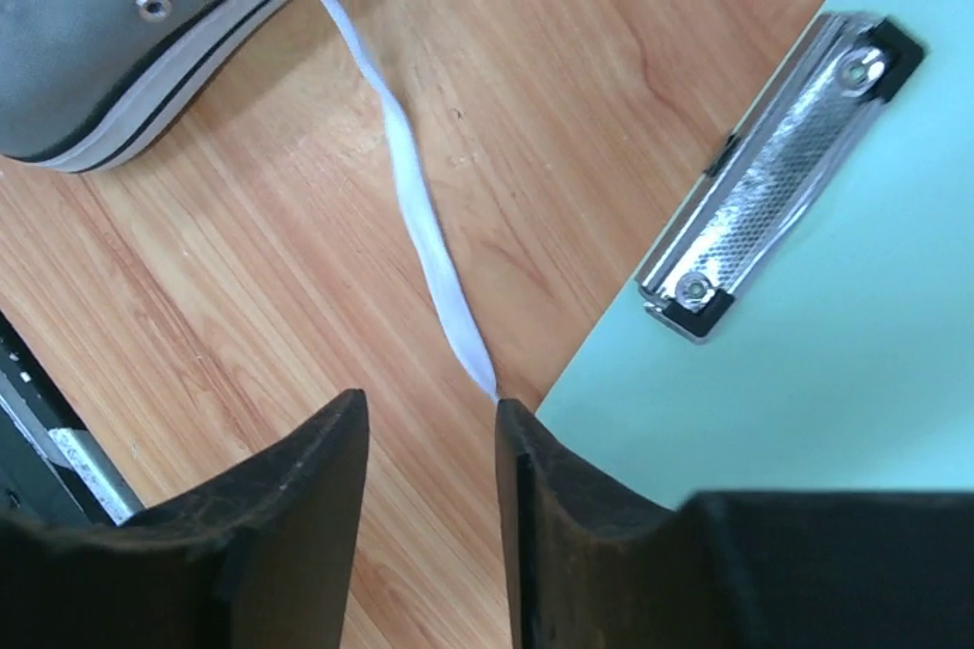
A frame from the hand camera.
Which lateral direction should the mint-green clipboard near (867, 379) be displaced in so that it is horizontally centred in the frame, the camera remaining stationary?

left

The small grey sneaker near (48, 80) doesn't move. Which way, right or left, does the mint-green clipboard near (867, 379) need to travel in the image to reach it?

left

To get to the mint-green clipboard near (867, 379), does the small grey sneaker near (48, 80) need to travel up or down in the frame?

down

